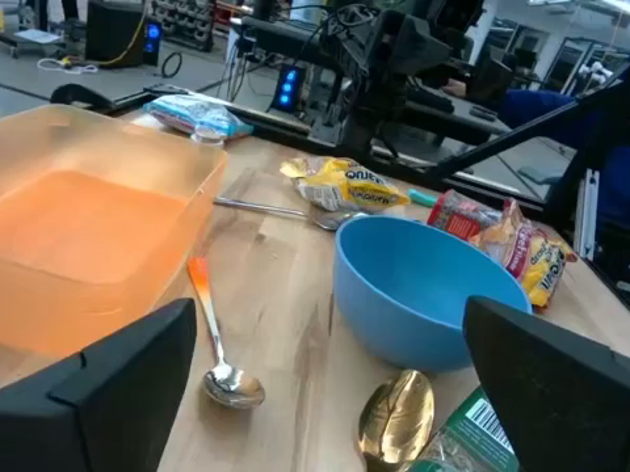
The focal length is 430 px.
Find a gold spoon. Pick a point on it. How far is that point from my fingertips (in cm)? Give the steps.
Where the fingertips would meet: at (333, 314), depth ≈ 11.0 cm
Gold spoon: at (399, 411), depth ≈ 24.4 cm
Ahead = object depth - fingertip depth = 24.4 - 11.0 = 13.4 cm
Right of the fingertips ≈ 5.1 cm
Down from the fingertips ≈ 8.0 cm
Straight-line distance = sqrt(ahead^2 + right^2 + down^2) = sqrt(13.4^2 + 5.1^2 + 8.0^2) = 16.4 cm
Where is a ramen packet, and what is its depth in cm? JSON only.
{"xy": [335, 182], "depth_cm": 51.0}
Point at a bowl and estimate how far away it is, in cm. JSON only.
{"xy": [411, 270], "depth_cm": 39.0}
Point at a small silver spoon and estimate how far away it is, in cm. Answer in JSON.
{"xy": [232, 387], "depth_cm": 24.5}
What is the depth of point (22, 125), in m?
0.390
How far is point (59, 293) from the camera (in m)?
0.218
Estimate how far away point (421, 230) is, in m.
0.384
